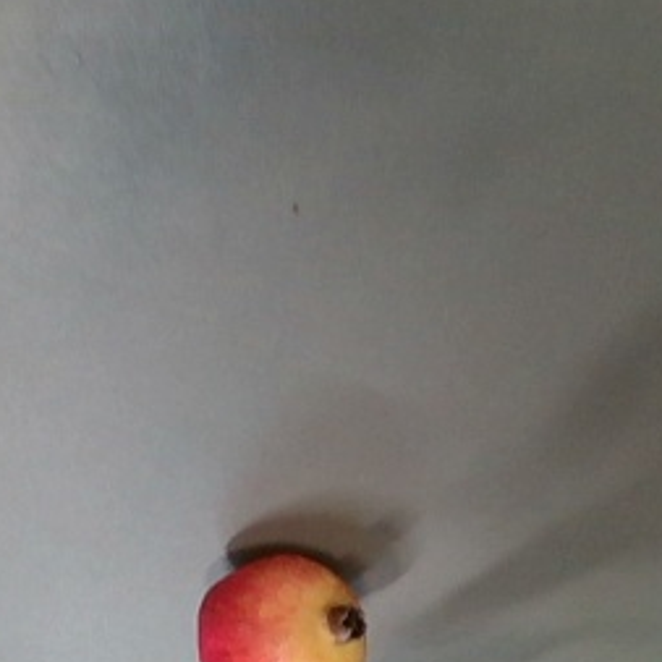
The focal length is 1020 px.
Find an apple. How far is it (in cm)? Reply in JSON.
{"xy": [283, 629], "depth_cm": 44.4}
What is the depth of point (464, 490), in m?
0.417
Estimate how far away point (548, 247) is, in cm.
31.6
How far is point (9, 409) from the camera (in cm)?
43.8
